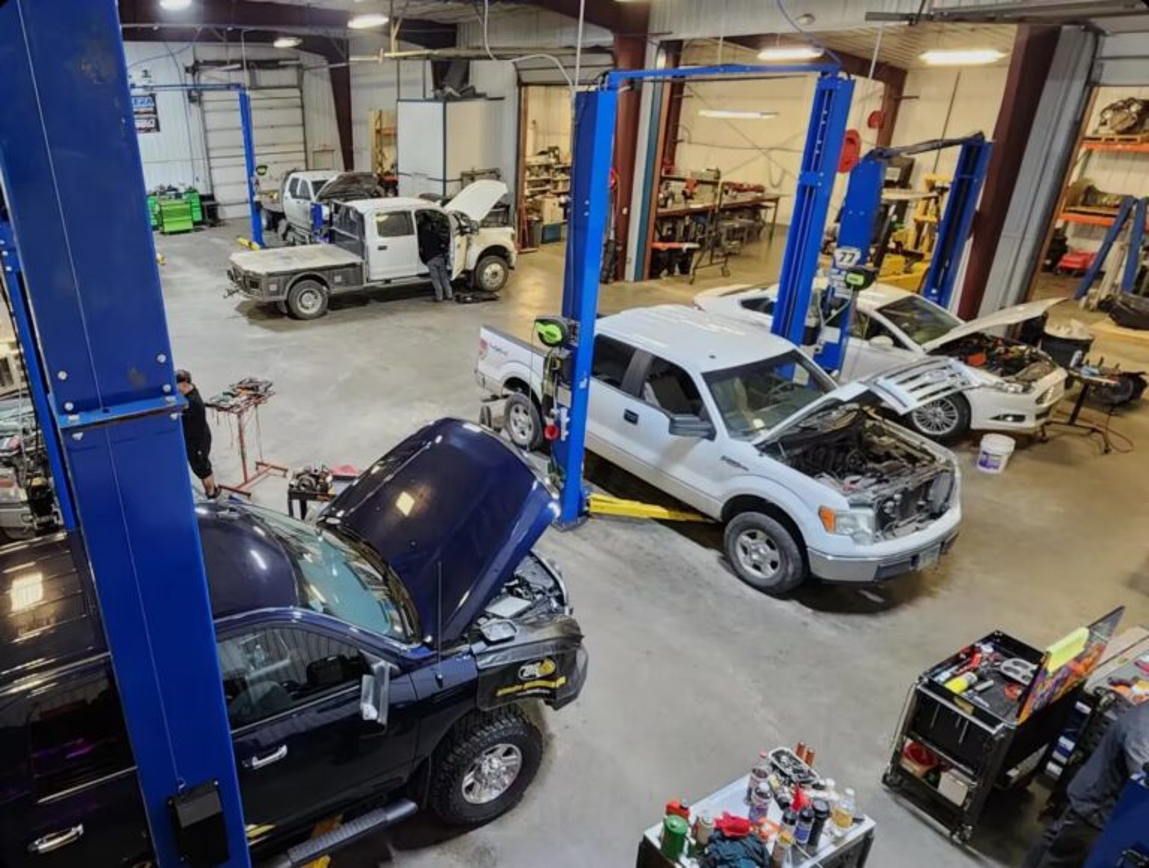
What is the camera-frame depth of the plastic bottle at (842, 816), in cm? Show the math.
Edge pixels: (845, 788), (841, 839)
Physical span parallel to the image plane: about 21.9 cm
Span in the image = sqrt((845 - 841)^2 + (839 - 788)^2) = 51 px
Focal length: about 750 px
Distance = focal length * physical span / span in the image = 750 * 21.9 / 51 = 322.1 cm
